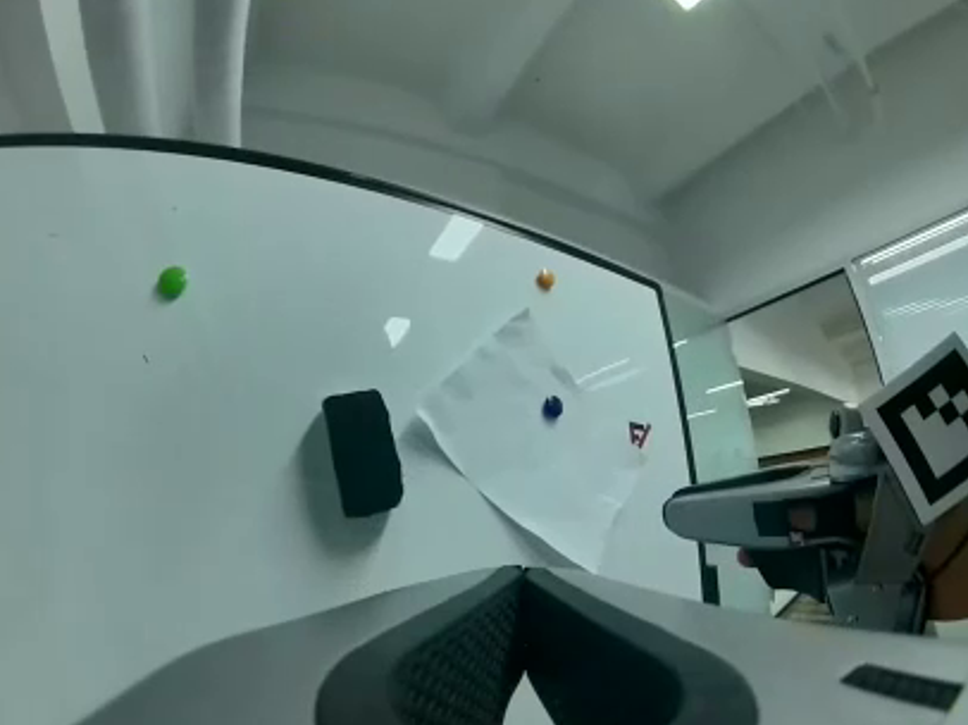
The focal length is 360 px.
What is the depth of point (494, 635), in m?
0.09
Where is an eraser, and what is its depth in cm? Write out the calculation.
Location: (361, 454)
Opposite edges: (331, 459), (394, 447)
Size in pixels = sqrt((394 - 331)^2 + (459 - 447)^2) = 64 px
Physical size: about 5.7 cm
Depth = focal length * physical size / size in pixels = 360 * 5.7 / 64 = 32.1 cm
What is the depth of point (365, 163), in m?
1.42
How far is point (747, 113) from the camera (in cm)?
181.5
